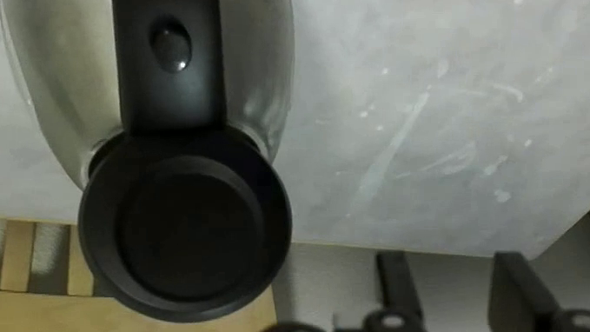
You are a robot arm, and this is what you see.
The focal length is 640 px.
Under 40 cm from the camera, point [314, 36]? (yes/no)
no
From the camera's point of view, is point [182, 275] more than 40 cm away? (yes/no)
no
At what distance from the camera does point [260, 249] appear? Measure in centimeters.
26.0 cm
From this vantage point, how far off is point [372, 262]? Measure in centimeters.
94.7 cm
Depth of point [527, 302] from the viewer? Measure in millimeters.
139 mm
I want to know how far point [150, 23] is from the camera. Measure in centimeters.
23.3 cm
